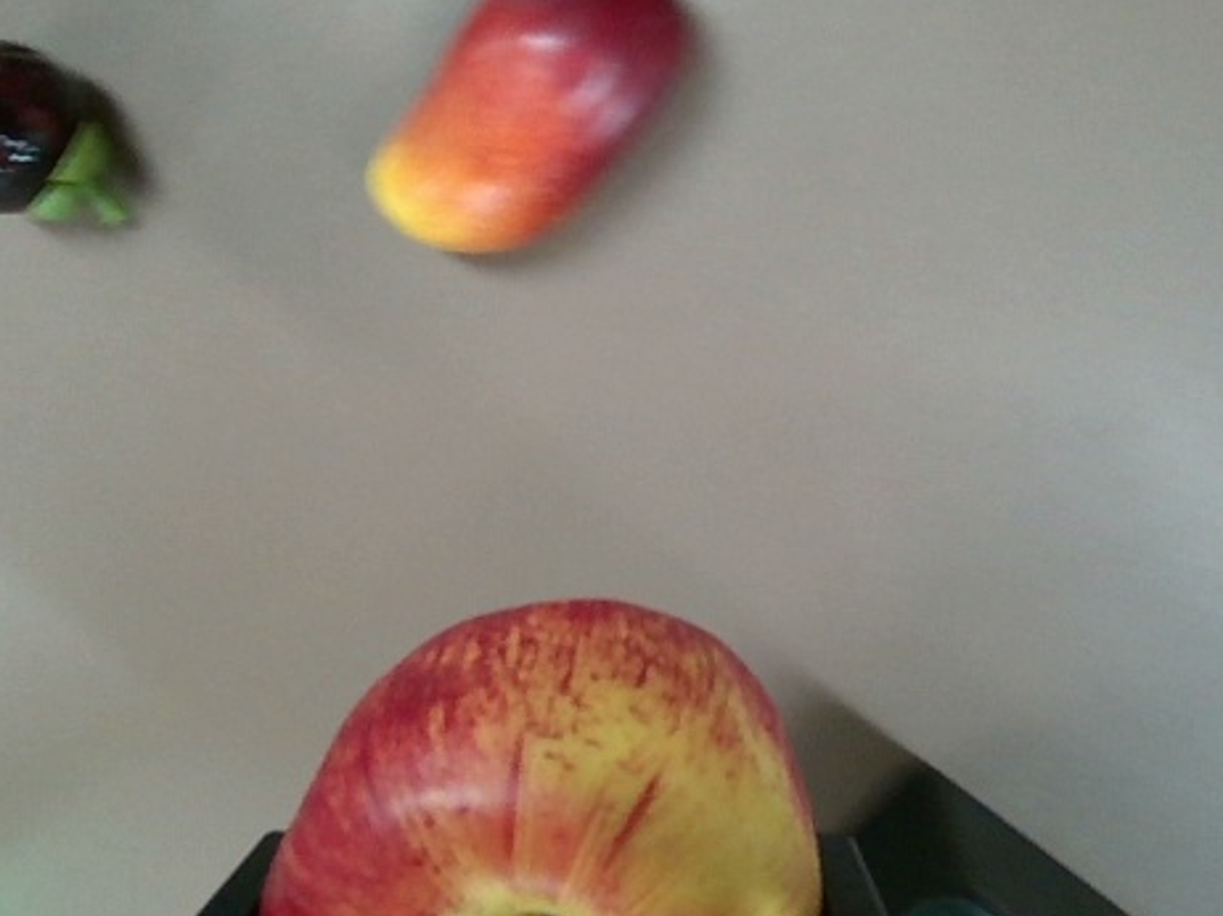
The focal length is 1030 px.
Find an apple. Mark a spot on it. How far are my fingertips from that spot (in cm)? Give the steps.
Where the fingertips would meet: at (555, 905), depth ≈ 16.4 cm
Apple: at (543, 901), depth ≈ 11.0 cm
Ahead = object depth - fingertip depth = 11.0 - 16.4 = -5.4 cm
Right of the fingertips ≈ 0.2 cm
Down from the fingertips ≈ -2.1 cm
Distance = sqrt(ahead^2 + right^2 + down^2) = sqrt((-5.4)^2 + 0.2^2 + (-2.1)^2) = 5.8 cm
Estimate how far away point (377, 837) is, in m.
0.111
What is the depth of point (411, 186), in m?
0.342
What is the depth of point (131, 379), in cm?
42.9
